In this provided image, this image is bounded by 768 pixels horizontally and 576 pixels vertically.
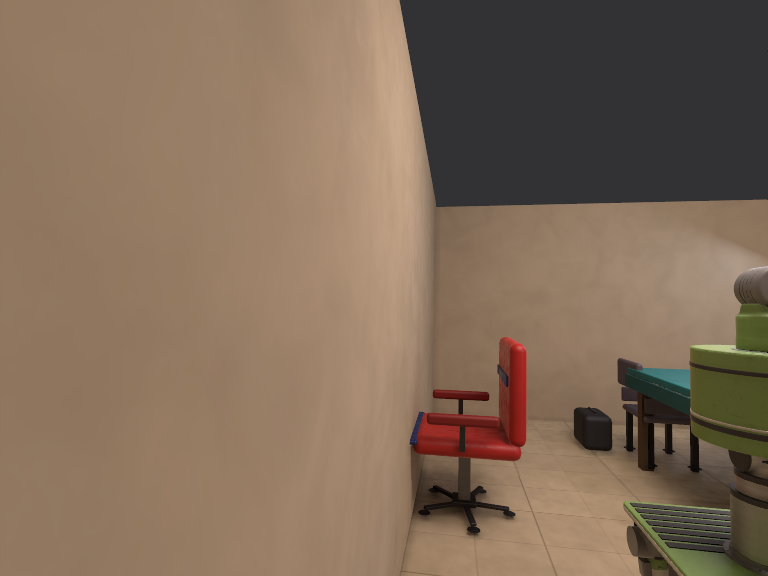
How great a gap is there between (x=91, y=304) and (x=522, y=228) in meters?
4.722

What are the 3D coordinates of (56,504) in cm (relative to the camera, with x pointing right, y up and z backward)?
(-19.5, -12.9, -24.7)

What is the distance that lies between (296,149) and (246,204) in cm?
18.4

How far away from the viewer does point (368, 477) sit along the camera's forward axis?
1162 millimetres

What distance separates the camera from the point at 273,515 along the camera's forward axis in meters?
0.547

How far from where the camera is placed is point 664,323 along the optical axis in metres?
4.334

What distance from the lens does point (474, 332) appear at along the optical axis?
4.652 m

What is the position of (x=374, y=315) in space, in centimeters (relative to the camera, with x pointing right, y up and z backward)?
(-2.8, -8.1, -122.6)

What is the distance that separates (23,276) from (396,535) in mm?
1873

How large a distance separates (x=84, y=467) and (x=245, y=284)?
0.237m

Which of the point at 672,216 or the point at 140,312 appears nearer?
the point at 140,312

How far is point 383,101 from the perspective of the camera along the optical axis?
4.403 ft

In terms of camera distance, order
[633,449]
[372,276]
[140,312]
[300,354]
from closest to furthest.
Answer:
[140,312]
[300,354]
[372,276]
[633,449]

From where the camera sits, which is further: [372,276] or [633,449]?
[633,449]

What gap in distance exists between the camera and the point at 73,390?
258 mm

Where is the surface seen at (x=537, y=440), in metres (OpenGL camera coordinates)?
(1.405, -1.395, -3.809)

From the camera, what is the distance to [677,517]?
139.3cm

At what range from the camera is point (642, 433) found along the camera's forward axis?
314.6 centimetres

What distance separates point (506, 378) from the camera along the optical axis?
7.401 ft

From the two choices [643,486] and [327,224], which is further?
[643,486]

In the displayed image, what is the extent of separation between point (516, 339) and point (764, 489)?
11.422ft

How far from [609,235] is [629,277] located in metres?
0.490

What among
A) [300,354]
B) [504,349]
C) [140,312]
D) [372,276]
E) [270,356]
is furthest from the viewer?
[504,349]
